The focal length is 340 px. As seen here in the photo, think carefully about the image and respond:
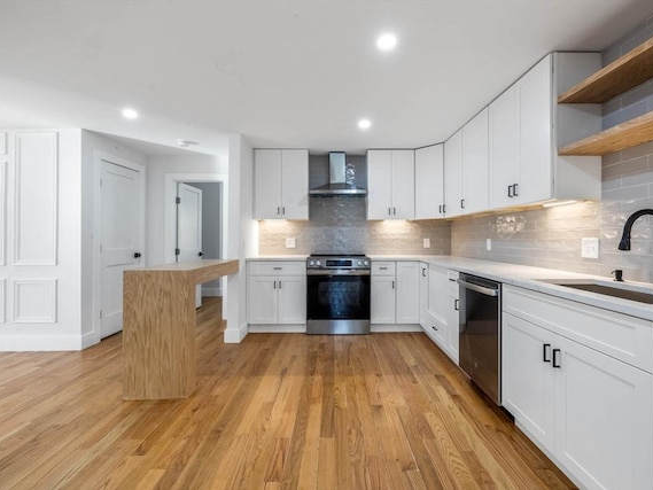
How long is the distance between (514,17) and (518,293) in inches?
58.0

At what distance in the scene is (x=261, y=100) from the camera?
9.18 feet

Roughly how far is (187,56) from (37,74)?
3.84 ft

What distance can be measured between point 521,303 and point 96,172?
427 centimetres

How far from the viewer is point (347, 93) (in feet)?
8.63

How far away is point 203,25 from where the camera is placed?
1858 mm

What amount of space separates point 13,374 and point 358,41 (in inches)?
149

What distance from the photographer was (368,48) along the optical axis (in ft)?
6.63

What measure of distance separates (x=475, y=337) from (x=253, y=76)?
246 centimetres

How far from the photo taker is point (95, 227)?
12.4 feet

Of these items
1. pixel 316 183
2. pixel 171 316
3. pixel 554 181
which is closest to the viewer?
pixel 554 181

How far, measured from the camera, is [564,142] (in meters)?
1.96

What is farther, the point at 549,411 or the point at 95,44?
the point at 95,44

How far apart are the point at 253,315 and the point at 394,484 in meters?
2.75

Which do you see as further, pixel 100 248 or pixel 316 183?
pixel 316 183

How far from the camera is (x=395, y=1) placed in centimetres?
162

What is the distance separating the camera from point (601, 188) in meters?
1.98

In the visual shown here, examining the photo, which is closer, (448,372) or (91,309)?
(448,372)

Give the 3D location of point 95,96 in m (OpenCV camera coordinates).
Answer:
(-1.86, -1.20, 2.78)

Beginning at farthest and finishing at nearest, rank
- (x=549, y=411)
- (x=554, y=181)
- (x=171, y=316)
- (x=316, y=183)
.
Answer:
(x=316, y=183), (x=171, y=316), (x=554, y=181), (x=549, y=411)

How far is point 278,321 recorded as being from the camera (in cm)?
402

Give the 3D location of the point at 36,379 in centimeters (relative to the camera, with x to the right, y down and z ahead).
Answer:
(-238, 110, 284)

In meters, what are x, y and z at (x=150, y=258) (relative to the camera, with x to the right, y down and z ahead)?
(-2.42, 0.19, 4.73)
